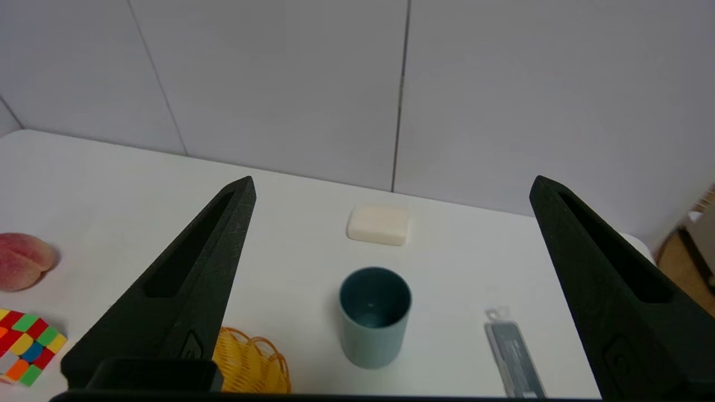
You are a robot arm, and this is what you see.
Tell me how far into the scene the surface at (142, 84) sits, measured from the camera. [m] Tell me briefly.
Estimated at 0.604 meters.
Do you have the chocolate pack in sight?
No
Tell me if the cup is beyond 0.6 meters from the camera.
No
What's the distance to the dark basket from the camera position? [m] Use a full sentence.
I don't see the dark basket anywhere in the frame.
Is the surface at (253, 373) located more distant from the camera compared to the surface at (334, 61)?
No
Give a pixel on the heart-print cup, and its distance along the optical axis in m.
This photo doesn't show any heart-print cup.
